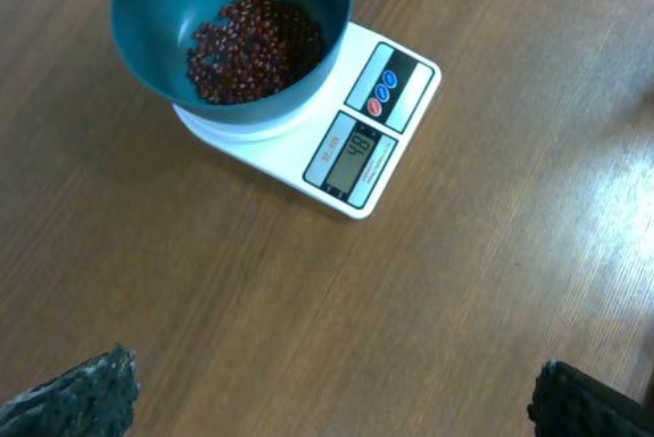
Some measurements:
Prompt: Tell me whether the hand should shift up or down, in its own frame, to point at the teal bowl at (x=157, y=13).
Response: up

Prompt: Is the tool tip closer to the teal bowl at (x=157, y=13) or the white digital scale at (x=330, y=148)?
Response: the white digital scale

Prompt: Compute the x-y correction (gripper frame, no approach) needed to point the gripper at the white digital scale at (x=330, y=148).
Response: 0.9 cm left and 2.5 cm down

